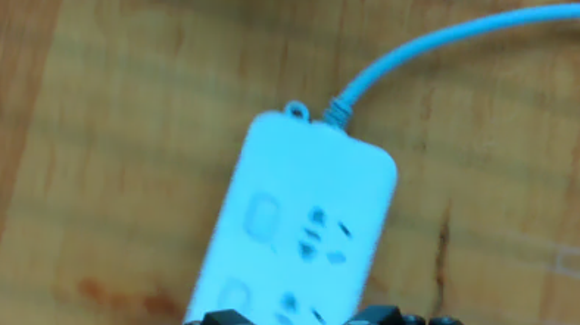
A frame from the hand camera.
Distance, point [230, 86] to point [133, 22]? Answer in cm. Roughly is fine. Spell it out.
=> six centimetres
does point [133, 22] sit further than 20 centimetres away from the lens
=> yep
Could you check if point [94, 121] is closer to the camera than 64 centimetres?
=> yep
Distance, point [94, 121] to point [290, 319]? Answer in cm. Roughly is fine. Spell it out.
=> fourteen centimetres
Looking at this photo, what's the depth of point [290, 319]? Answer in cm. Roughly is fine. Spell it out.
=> thirty-two centimetres
